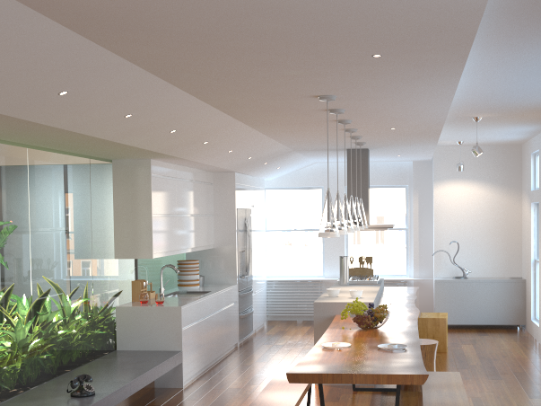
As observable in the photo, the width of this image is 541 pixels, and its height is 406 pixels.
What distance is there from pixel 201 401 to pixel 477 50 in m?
4.07

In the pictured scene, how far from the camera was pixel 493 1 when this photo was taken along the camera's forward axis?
3824mm

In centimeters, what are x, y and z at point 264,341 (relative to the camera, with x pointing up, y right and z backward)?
(-187, -9, -1067)

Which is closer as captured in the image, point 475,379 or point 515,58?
point 515,58

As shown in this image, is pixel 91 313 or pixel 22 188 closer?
pixel 22 188

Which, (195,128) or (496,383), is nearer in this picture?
(195,128)

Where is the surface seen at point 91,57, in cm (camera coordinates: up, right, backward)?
(72, -89, -410)

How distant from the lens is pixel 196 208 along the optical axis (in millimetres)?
9569

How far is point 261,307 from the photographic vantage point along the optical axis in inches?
471

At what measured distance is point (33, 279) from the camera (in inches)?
250

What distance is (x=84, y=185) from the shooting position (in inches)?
290

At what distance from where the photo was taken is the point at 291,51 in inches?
162

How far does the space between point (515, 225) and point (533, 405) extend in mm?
5318

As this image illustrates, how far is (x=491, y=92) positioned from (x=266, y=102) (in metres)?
2.01

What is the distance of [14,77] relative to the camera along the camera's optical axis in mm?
4007

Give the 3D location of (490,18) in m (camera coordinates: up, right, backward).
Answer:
(0.96, 1.15, -4.15)

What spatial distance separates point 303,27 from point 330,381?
2315 millimetres

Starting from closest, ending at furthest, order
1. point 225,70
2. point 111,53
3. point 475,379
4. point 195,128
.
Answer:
point 111,53 < point 225,70 < point 195,128 < point 475,379

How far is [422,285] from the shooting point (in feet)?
40.6

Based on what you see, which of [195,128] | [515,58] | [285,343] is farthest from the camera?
[285,343]

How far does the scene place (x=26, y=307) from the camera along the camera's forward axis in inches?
245

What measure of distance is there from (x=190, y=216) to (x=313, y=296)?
154 inches

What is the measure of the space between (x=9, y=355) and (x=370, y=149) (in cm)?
560
